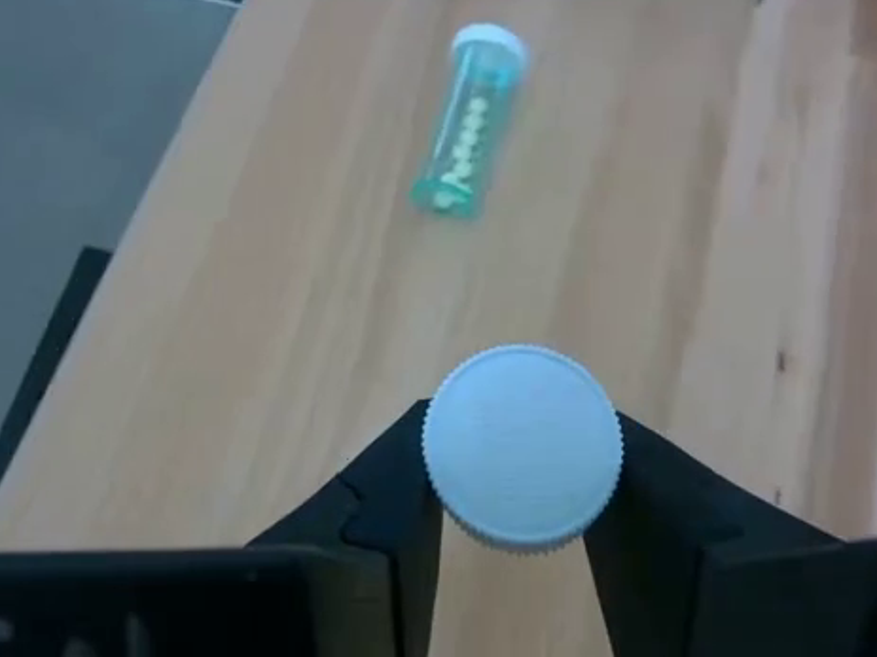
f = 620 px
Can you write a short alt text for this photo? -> Gripper holding a white-capped object above a wooden table
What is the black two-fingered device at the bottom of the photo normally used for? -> It is used to grip and pick up objects.
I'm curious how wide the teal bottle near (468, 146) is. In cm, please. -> 2.3 centimeters
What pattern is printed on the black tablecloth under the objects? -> No tablecloth; it's a bare, light wooden surface.
